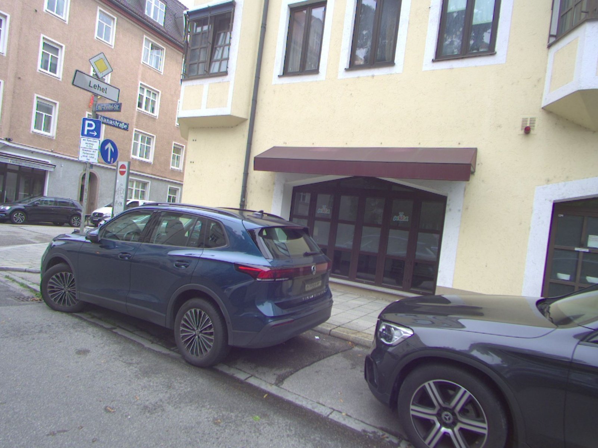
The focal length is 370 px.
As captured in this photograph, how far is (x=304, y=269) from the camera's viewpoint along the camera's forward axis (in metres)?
4.05

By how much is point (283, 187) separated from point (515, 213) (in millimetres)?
5212

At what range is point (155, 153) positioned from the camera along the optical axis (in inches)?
1137

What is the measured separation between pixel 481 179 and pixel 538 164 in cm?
96

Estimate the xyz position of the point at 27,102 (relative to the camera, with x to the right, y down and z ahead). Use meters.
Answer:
(-15.45, -6.66, 20.91)

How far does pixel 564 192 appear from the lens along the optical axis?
265 inches

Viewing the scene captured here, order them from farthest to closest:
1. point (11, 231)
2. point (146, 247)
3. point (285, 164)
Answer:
1. point (11, 231)
2. point (285, 164)
3. point (146, 247)

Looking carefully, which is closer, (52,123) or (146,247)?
(146,247)

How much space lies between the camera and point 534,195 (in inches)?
273

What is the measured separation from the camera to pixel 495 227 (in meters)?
7.22

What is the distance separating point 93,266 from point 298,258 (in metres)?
2.77

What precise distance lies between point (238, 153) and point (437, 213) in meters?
6.88

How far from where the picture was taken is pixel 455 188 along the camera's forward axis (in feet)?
24.9

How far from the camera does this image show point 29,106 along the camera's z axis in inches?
829

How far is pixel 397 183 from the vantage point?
863 cm

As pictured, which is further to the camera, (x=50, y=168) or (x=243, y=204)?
(x=50, y=168)

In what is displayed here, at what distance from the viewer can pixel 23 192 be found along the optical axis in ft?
71.8

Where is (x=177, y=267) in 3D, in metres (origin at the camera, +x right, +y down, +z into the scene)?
(-1.32, 0.45, 3.98)

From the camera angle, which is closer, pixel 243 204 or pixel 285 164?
pixel 285 164

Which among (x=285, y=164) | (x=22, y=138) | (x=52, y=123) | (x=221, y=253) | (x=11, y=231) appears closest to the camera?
(x=221, y=253)

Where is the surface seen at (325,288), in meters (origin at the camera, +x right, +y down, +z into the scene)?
(0.32, 0.76, 4.46)

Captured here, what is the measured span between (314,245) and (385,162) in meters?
3.64

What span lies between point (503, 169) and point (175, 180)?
2751cm
